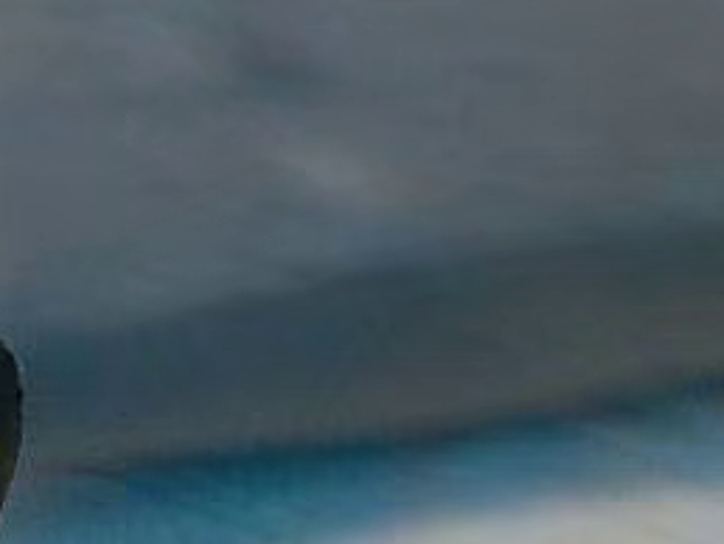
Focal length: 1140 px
Question: What is the distance between the pillow at x=531, y=107 and pixel x=343, y=79, measured point to point? Give it in metres. Roughly is fine. Return JSON.
Answer: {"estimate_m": 0.04}

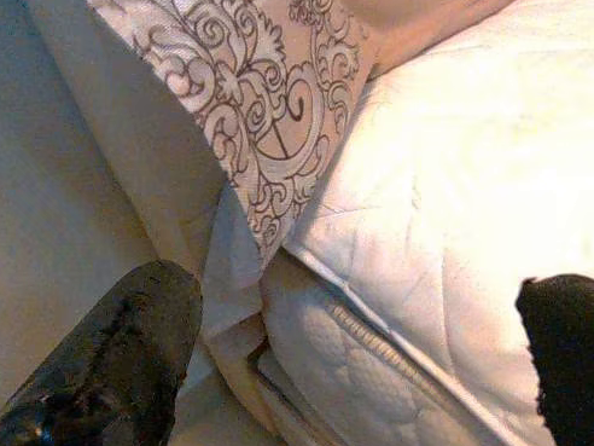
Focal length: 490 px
Question: What is the distance between the patterned blanket at x=254, y=77 and the mattress at x=517, y=200, measured point to point? Give it in metres. Roughly is fine. Return JSON.
Answer: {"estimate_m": 0.19}

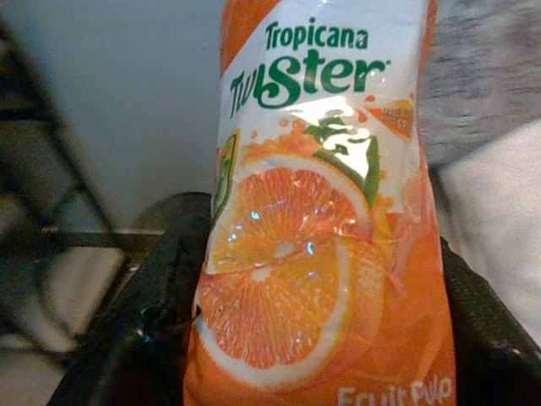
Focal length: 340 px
Question: What is the distance between pixel x=290, y=22 and pixel x=325, y=200, measured point to point? Give it in metres. Roughly is fine. Return JSON.
Answer: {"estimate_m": 0.04}

